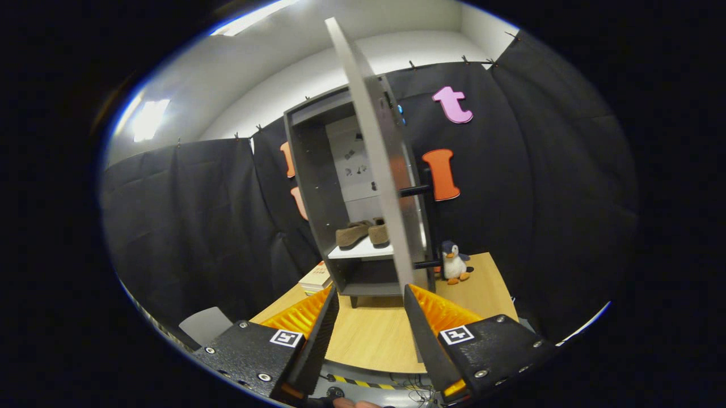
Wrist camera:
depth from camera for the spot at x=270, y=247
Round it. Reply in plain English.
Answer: The camera is 48 in from the spot at x=270, y=247.
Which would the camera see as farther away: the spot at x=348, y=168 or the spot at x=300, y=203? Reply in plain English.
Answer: Looks like the spot at x=300, y=203.
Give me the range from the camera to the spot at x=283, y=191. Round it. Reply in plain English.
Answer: The depth is 48 in.
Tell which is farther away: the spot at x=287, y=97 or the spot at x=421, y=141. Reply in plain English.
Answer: The spot at x=287, y=97 is more distant.
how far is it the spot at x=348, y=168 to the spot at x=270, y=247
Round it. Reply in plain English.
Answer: They're about 36 in apart.
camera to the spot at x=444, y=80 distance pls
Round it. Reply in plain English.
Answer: I'd say 29 in.
